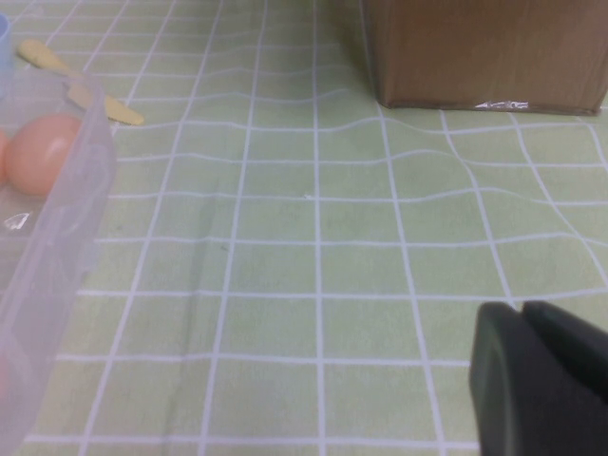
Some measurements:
Input: Give the depth of point (589, 310) relative to the camera. (Unit: m) Just the number.
Output: 0.282
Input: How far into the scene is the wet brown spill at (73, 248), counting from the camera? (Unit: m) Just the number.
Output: Wet brown spill not found
Input: Where in the image do you see any box, and how far from the camera (in m)?
Output: (47, 247), 0.265 metres
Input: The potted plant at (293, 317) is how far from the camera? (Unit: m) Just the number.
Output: No potted plant in this image
